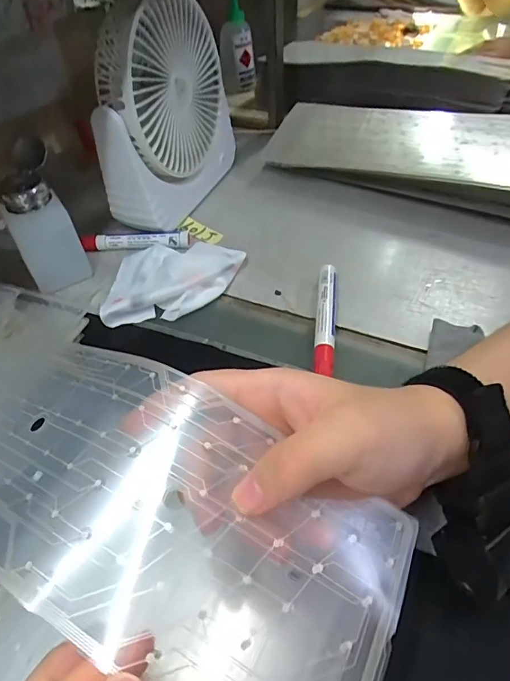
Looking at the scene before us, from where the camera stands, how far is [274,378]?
215 millimetres

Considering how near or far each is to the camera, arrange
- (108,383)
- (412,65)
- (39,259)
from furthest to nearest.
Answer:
(412,65), (39,259), (108,383)

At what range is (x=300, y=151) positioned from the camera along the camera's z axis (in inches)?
20.44

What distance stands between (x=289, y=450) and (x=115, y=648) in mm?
91

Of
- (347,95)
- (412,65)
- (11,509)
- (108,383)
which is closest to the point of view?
(11,509)

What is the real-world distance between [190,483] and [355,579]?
0.080 m

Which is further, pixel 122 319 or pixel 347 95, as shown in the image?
pixel 347 95

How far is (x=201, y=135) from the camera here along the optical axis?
488 millimetres

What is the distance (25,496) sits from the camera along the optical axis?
0.200 meters

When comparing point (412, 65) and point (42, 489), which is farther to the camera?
point (412, 65)

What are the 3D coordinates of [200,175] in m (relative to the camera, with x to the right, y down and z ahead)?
(-0.062, -0.188, 0.505)

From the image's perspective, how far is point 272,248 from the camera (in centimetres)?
46.3

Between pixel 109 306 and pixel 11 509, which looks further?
pixel 109 306

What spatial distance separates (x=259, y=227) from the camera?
49.4 centimetres

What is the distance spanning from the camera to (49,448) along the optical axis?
21.6 cm

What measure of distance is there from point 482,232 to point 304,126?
0.767 feet

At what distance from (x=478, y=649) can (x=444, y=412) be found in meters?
0.118

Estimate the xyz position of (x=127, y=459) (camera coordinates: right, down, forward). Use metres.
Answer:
(-0.057, 0.053, 0.200)

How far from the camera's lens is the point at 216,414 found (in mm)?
213

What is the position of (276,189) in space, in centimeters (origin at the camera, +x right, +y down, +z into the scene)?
(2.6, -18.4, 54.4)

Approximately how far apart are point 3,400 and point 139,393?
101 mm

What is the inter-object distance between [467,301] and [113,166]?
347 mm

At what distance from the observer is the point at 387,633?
0.602 feet
